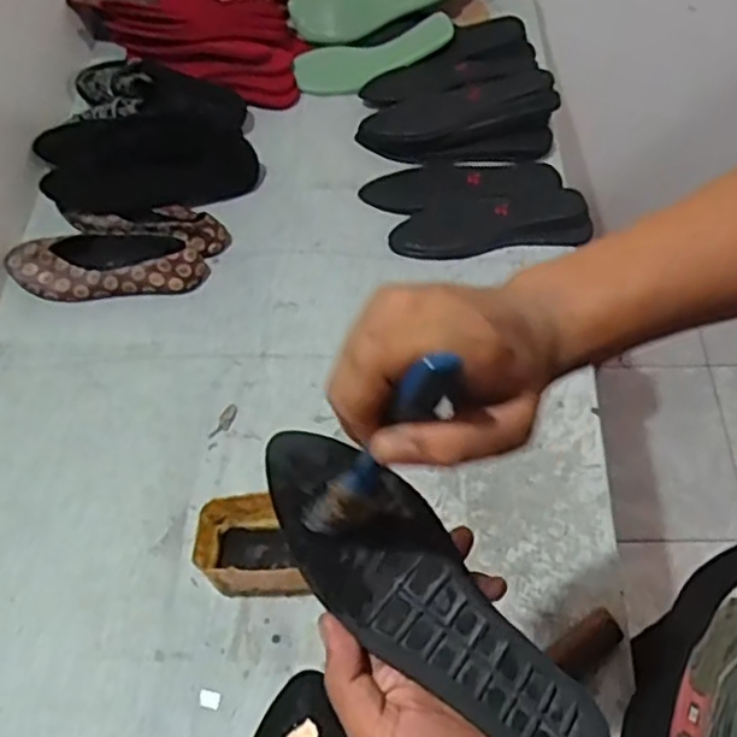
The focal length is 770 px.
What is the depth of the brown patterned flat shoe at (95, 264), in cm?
90.1
